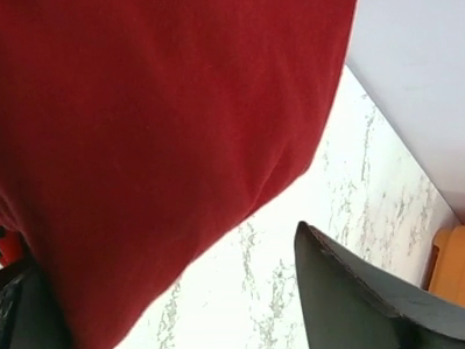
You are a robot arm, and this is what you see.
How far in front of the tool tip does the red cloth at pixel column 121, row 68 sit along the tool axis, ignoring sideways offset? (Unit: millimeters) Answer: 20 mm
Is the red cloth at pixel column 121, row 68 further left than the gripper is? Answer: Yes
